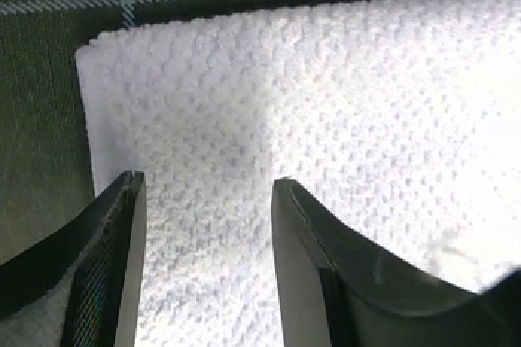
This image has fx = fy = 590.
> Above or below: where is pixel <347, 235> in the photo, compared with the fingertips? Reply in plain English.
In the photo, pixel <347, 235> is below the fingertips.
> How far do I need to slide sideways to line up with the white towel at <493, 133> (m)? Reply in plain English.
The left/right displacement of the white towel at <493, 133> relative to the tool tip is 0.088 m to the right.
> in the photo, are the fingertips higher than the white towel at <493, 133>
No.
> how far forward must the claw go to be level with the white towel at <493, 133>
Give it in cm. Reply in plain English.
The axial distance from the jaws to the white towel at <493, 133> is 3.0 cm.
